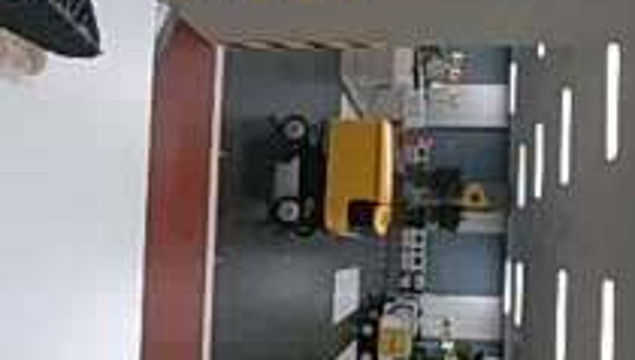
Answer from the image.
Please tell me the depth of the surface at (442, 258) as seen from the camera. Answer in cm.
~1113.1 centimeters
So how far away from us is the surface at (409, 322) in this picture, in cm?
~918.2 centimeters
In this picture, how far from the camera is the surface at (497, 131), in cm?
~1073.5 centimeters
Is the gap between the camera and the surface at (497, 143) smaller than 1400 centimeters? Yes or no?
yes
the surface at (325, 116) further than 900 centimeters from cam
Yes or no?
no
